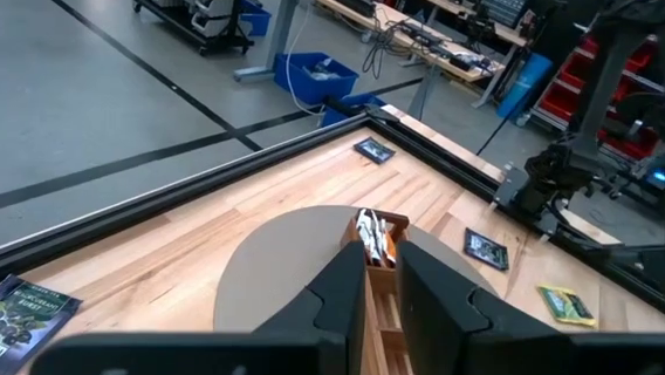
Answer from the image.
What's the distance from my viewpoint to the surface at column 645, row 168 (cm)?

About 316.1 centimetres from the camera.

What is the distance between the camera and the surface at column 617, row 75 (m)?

0.601 metres.

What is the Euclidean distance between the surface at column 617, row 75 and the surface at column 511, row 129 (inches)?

Looks like 137.4 inches.

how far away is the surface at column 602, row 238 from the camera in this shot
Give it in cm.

It's 74.2 centimetres away.

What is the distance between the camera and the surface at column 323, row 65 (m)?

Estimated at 3.072 metres.

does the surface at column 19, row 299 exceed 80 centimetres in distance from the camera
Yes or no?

no

